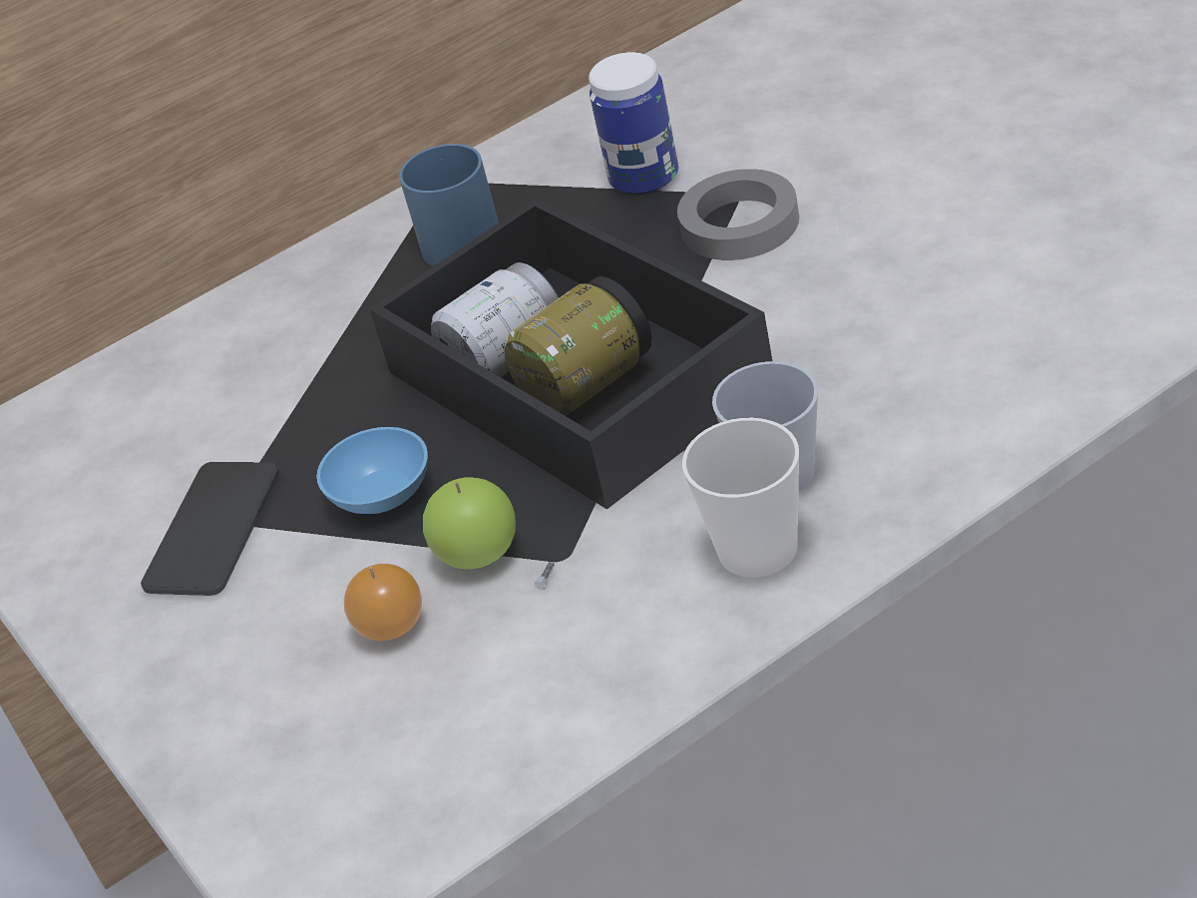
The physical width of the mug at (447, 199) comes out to 0.08 m.
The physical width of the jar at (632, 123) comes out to 0.07 m.
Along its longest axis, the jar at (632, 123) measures 0.14 m.
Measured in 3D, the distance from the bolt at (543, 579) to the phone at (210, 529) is 0.31 m.
